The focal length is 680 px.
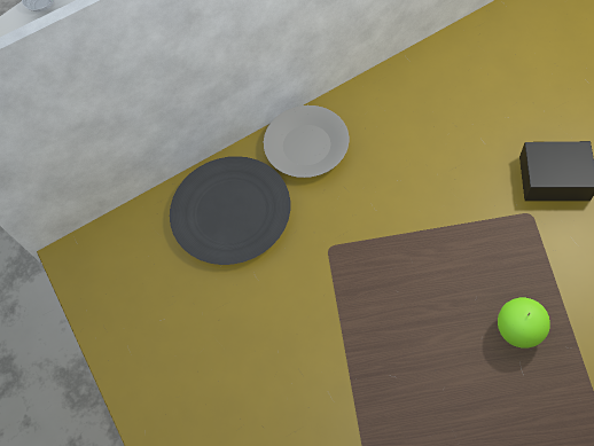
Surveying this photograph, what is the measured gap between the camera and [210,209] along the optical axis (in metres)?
1.256

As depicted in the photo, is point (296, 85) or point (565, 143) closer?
point (565, 143)

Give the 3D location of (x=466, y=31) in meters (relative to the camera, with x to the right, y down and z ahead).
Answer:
(0.349, -0.395, 1.392)

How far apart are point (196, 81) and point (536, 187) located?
0.605 m

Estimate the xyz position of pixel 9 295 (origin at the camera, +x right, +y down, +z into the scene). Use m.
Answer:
(-0.804, 0.202, 1.896)

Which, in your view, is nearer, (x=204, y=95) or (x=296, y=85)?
(x=204, y=95)

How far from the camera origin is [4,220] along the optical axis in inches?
45.03

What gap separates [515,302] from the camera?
3.477 ft

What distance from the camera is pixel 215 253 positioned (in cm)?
120.5

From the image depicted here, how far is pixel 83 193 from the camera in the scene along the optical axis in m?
1.198

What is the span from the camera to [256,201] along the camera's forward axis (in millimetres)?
1254

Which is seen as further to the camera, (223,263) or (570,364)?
(223,263)

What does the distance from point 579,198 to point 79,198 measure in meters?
0.884

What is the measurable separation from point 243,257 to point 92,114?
0.350m

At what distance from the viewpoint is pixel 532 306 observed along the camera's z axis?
3.430 ft

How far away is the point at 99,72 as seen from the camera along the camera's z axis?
1.004 m

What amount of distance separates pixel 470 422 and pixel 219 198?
586 millimetres
